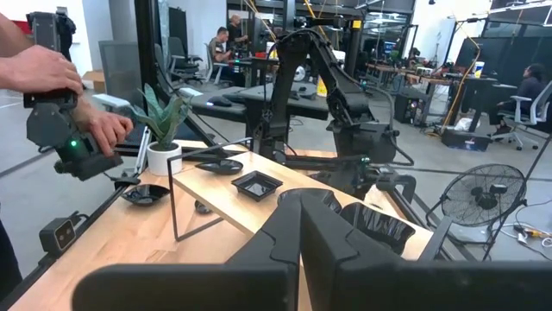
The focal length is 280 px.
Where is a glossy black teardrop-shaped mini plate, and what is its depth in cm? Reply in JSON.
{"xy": [222, 167], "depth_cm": 50.3}
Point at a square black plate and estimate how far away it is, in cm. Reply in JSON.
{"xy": [255, 184], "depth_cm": 46.0}
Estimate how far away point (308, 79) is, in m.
1.542
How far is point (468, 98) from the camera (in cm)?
363.6
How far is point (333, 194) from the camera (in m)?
0.419
